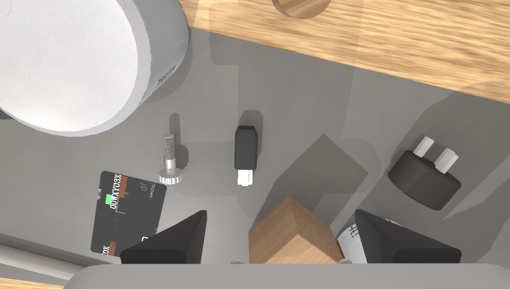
the marker alignment move from the tool axis	Left: 0.204 metres / down: 0.116 metres
the cube lateral displacement relative to the gripper	Right: 0.015 metres
finger-to-plug at (426, 176) gap	0.140 metres
the can at (85, 60) vertical alignment error from the gripper's centerline, hand camera	Up: 0.071 metres
